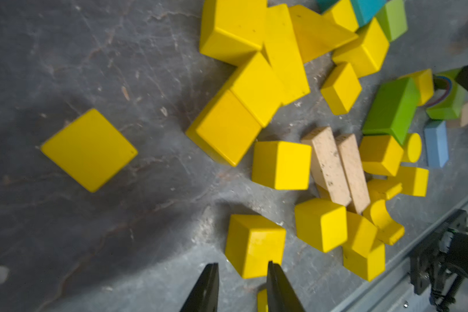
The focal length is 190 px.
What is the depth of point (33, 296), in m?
0.096
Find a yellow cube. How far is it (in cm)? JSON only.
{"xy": [255, 245], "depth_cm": 11.9}
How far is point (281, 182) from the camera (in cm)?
12.6
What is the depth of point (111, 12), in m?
0.102
